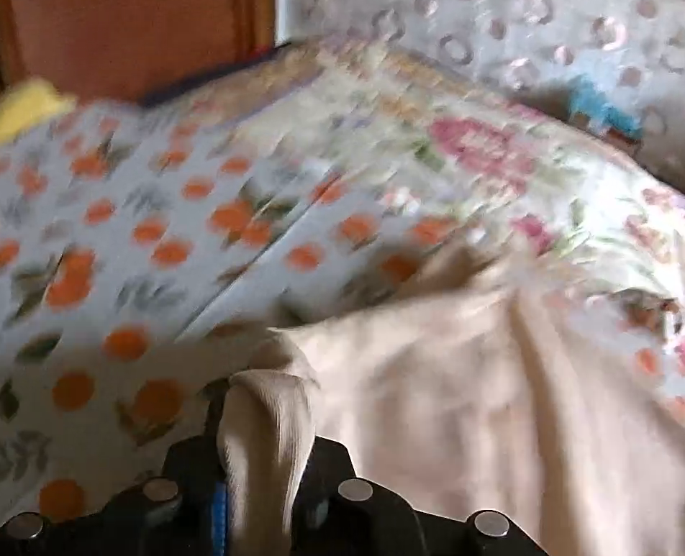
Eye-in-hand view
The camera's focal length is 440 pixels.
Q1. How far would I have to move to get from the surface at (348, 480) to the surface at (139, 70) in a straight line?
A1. approx. 1.041 meters

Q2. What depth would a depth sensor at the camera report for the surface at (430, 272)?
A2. approx. 0.275 meters

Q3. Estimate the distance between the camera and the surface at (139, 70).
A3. approx. 0.867 meters

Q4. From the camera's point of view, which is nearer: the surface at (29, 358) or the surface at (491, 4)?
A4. the surface at (29, 358)

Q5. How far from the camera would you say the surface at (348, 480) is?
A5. approx. 0.083 meters

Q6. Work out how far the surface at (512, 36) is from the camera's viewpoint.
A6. approx. 1.447 meters

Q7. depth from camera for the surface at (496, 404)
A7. approx. 0.205 meters

